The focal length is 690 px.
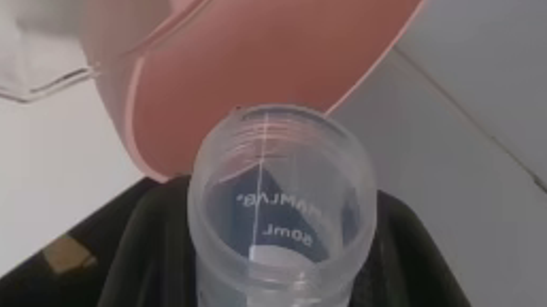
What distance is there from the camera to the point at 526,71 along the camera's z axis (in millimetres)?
380

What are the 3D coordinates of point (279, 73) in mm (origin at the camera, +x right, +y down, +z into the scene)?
(2, -34, 310)

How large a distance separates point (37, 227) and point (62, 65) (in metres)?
0.114

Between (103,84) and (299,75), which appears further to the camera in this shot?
(299,75)

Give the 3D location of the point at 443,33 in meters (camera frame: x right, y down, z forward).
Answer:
(0.096, -0.067, 0.417)

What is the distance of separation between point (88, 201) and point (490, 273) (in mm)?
291

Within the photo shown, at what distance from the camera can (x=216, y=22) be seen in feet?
0.997

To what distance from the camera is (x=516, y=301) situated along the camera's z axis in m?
0.490

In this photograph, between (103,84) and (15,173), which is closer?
(103,84)

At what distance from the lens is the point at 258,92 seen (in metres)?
0.305

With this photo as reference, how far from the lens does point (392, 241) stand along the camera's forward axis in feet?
0.360

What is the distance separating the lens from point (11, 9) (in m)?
0.246

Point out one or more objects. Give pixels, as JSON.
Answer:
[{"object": "tube", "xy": [273, 293]}]

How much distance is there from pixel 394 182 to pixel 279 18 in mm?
267

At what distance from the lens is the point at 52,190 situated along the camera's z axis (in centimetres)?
34.6

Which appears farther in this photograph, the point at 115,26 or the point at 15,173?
the point at 15,173

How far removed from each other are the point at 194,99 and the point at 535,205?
241 millimetres

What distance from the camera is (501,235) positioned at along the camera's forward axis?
0.470 m
